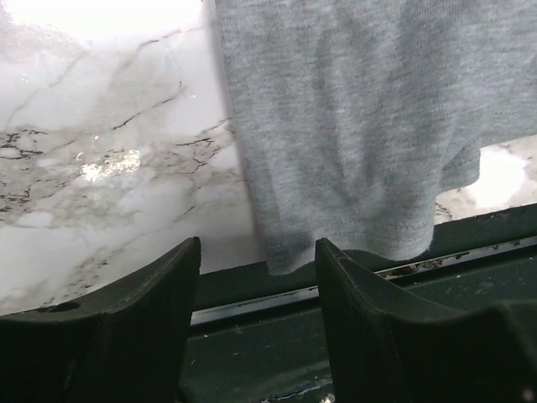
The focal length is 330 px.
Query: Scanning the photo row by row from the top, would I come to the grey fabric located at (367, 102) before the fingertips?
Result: Yes.
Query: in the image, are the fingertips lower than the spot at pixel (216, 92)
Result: Yes.
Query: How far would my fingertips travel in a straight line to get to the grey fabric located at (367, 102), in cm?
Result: About 7.8 cm.
